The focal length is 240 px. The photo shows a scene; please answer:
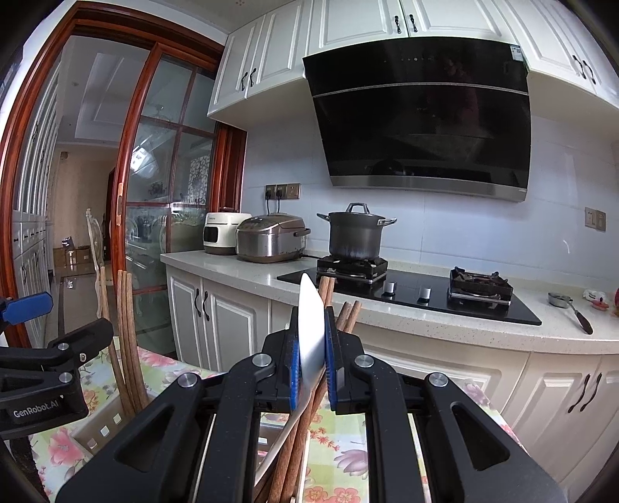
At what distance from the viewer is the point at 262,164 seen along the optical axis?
145.1 cm

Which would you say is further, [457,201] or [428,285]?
[457,201]

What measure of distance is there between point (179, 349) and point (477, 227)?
164.5 centimetres

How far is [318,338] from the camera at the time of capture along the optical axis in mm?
96

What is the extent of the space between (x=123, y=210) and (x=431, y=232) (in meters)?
1.535

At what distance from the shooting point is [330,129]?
0.935m

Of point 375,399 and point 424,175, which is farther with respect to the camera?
point 424,175

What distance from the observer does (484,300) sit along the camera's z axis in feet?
1.843

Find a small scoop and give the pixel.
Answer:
(567, 302)

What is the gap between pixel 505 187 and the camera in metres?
0.688

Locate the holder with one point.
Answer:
(105, 430)

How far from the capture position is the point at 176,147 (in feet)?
3.961

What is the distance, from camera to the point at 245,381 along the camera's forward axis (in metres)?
0.068

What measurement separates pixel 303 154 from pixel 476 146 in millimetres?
914

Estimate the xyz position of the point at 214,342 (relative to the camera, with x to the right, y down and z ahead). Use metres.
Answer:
(-0.416, 0.372, 0.924)

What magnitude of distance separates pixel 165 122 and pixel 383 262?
4.721 ft

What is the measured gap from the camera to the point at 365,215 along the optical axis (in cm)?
76.9

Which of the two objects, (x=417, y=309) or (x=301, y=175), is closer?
(x=417, y=309)

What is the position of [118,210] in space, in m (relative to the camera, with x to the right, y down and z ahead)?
(-1.000, -0.237, 0.931)
